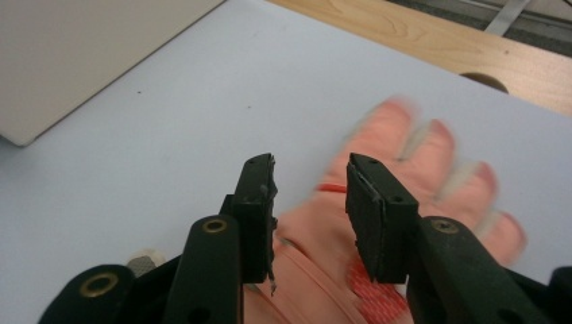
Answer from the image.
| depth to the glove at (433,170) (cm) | 19 |
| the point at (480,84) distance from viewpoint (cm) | 24 |
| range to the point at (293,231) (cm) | 18 |
